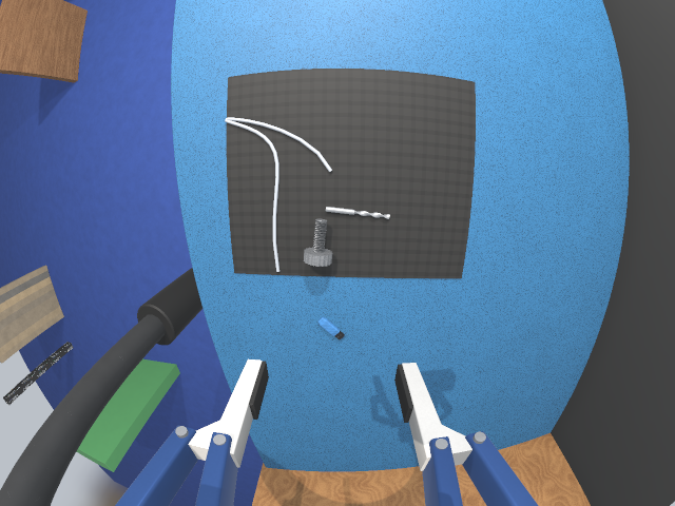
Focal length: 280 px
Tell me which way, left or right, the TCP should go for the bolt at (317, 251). Left
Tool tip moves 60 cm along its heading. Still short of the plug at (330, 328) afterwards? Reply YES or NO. NO
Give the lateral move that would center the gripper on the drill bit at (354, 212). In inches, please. Right: 1.1 in
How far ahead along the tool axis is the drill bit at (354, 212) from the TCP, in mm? 273 mm
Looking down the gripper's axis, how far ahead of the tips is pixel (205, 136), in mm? 294 mm
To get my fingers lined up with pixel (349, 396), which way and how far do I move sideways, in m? Right: 0.026 m
